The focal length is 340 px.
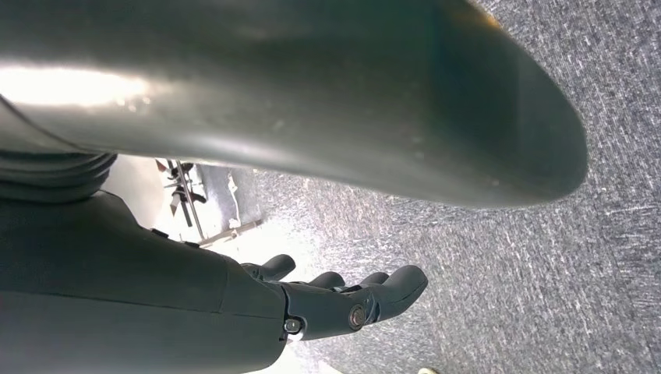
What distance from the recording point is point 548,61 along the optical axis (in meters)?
0.548

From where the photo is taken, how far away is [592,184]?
53.9 centimetres

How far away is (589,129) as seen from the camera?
1.718 feet
